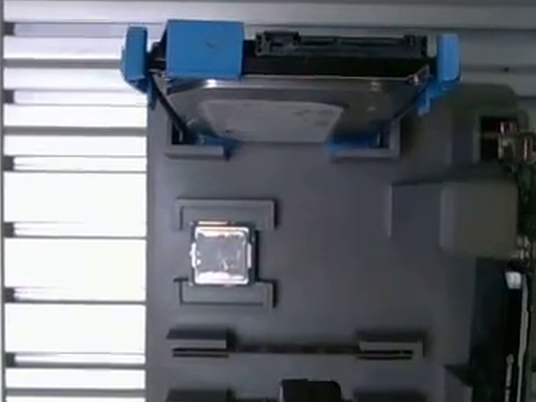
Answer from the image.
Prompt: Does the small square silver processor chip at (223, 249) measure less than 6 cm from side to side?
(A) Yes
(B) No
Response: A

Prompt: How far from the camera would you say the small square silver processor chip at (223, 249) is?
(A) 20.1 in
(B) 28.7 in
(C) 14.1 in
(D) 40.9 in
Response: C

